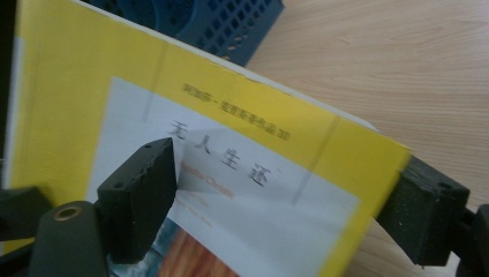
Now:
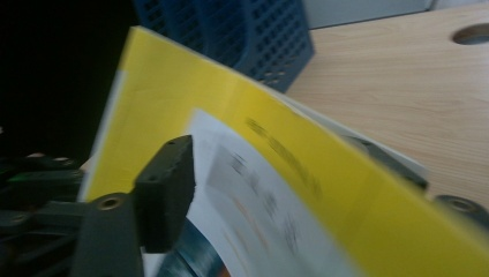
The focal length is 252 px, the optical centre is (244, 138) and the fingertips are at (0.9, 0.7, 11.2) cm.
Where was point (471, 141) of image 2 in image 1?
[453, 70]
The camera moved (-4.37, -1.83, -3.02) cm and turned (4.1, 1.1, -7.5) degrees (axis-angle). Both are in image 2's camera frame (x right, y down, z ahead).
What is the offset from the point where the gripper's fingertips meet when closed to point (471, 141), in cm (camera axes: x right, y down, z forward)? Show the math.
Same point in image 1: (453, 70)
Lens distortion: small
Without the rotation = (453, 70) rotated by (-4.1, -1.1, 7.5) degrees = (448, 116)
Shift in y = 116 - 141 = -25 px
Pixels from centre = 116 - 138 = -22 px
Depth = (focal length * move down - pixels from centre * move ahead) / shift = (252 * (-1.83) - (-22) * (-3.02)) / (-25) = (-461.16 - 66.44) / (-25) = -527.6 / (-25) = 21.1 cm
Right of the camera ≈ 19.3 cm
Down from the camera ≈ 0.3 cm
From the fingertips = (right, down, depth) - fingertips = (19.3, 0.3, 21.1) - (0.9, 0.7, 11.2) = (18.4, -0.4, 9.9) cm
Would the fingertips close on that exact spot? no
